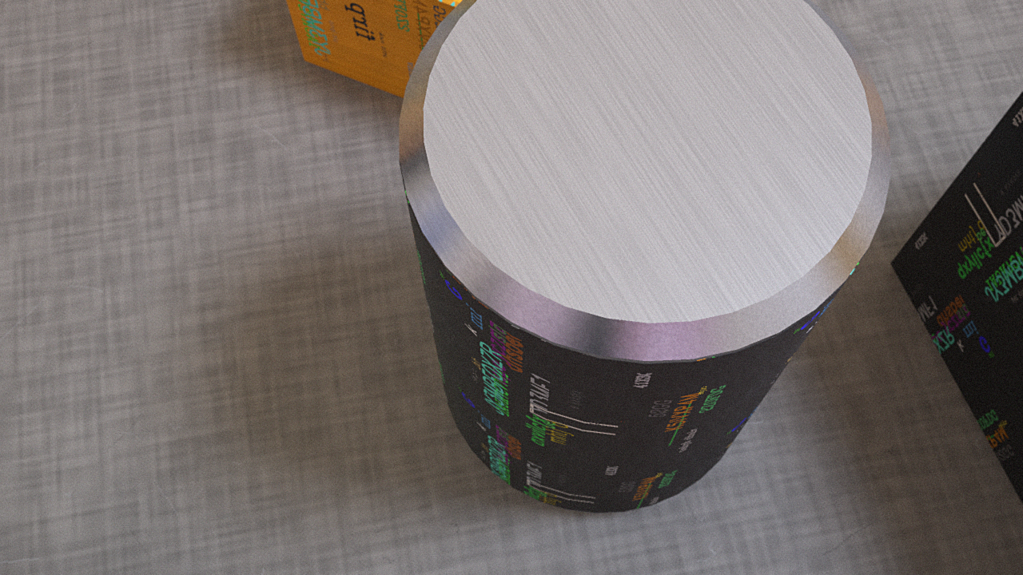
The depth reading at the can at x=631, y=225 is 149 mm.
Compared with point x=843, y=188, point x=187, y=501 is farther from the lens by 93 mm.
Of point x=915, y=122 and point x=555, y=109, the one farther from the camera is point x=915, y=122.
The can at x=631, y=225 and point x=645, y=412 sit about 34 mm from each other.
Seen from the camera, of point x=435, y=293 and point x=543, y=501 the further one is point x=543, y=501.
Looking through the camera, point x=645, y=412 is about 168 mm away.
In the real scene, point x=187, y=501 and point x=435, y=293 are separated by 107 mm, point to point.
